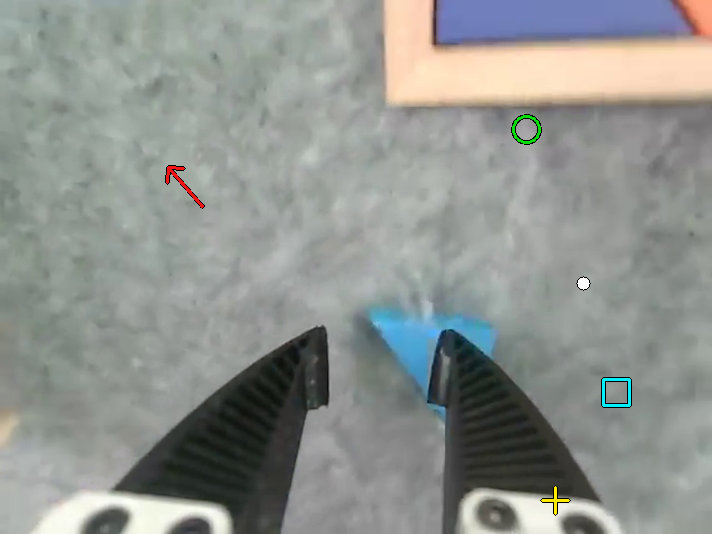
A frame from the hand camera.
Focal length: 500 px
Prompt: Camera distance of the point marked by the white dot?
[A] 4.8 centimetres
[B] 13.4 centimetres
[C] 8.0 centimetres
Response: [B]

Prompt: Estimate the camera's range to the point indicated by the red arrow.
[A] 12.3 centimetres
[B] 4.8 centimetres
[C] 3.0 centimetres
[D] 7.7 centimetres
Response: [A]

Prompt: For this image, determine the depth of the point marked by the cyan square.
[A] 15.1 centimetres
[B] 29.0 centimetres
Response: [A]

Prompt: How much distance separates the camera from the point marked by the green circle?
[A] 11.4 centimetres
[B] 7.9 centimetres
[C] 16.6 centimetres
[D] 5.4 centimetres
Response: [A]

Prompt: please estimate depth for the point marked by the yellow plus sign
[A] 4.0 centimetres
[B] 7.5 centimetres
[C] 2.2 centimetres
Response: [B]

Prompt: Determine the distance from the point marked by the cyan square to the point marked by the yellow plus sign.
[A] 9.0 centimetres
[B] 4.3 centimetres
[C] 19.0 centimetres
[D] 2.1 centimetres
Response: [A]

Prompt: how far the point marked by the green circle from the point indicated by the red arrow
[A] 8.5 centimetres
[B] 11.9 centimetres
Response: [A]

